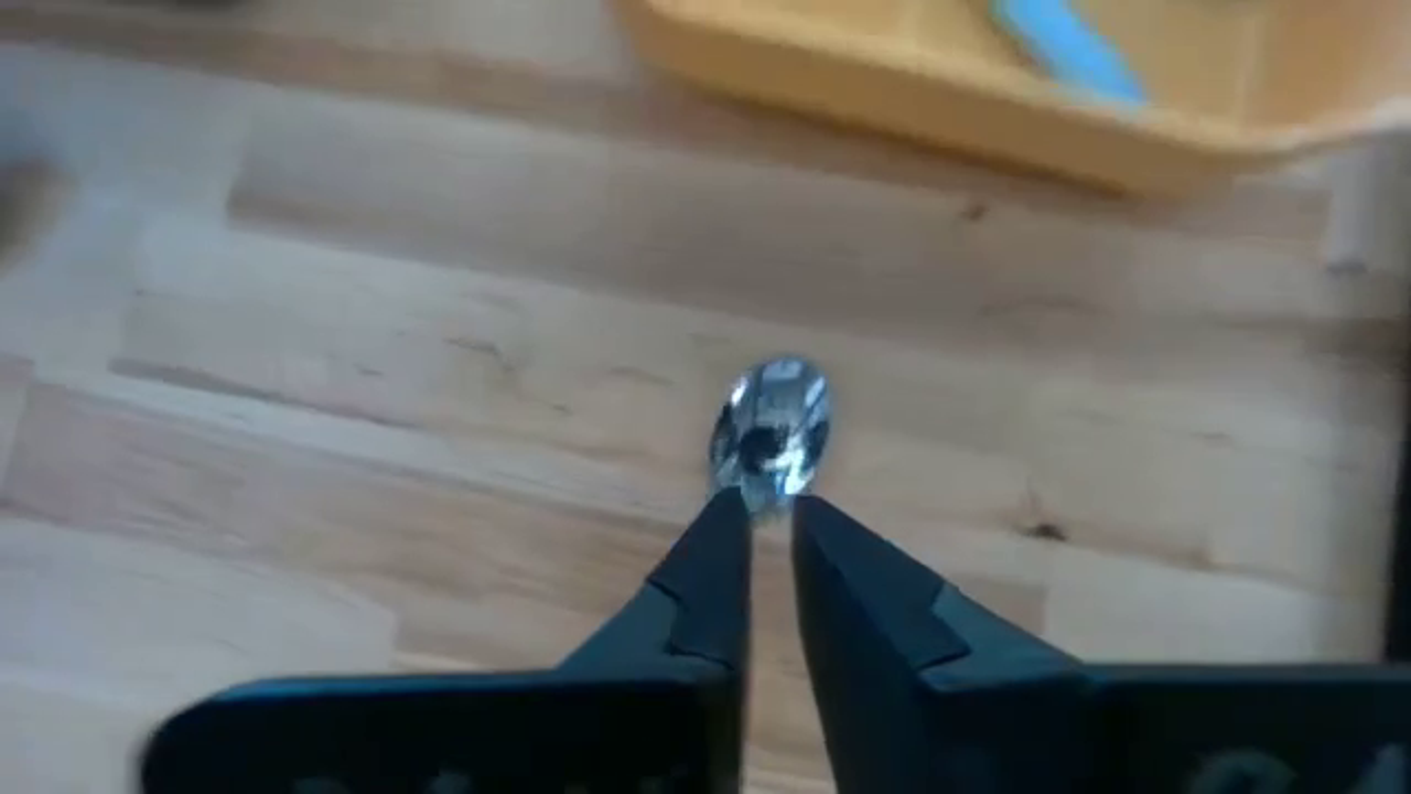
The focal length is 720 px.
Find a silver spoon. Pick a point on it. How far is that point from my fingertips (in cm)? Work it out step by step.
Where the fingertips would meet: at (789, 519), depth ≈ 10.9 cm
Silver spoon: at (777, 415), depth ≈ 19.0 cm
Ahead = object depth - fingertip depth = 19.0 - 10.9 = 8.1 cm
Right of the fingertips ≈ 0.5 cm
Down from the fingertips ≈ -1.4 cm
Total distance = √(ahead² + right² + down²) = √(8.1² + 0.5² + (-1.4)²) = 8.2 cm
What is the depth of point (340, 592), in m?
0.194
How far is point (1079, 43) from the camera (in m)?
0.187
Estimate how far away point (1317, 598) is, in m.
0.185
